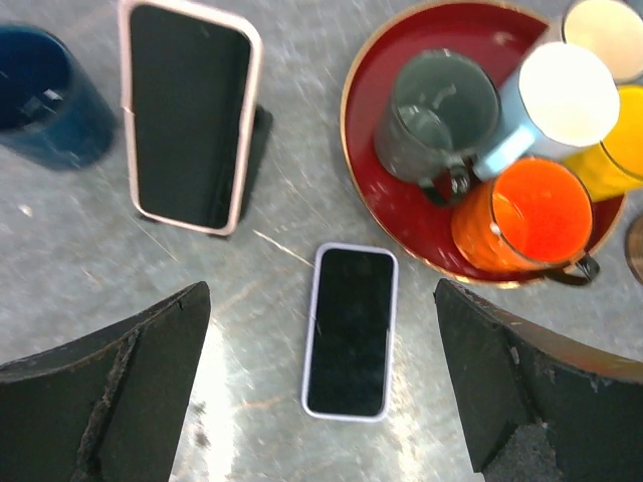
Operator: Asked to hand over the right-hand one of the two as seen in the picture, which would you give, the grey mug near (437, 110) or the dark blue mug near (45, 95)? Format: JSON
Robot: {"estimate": "the grey mug"}
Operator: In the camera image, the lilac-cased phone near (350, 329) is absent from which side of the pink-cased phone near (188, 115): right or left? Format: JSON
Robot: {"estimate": "left"}
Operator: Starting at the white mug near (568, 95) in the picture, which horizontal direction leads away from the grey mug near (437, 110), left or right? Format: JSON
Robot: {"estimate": "right"}
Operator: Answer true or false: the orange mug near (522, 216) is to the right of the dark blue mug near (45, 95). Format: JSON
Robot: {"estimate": "true"}
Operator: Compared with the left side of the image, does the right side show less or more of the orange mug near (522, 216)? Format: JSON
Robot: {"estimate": "more"}
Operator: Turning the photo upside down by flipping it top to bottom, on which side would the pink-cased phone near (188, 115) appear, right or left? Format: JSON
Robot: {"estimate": "left"}
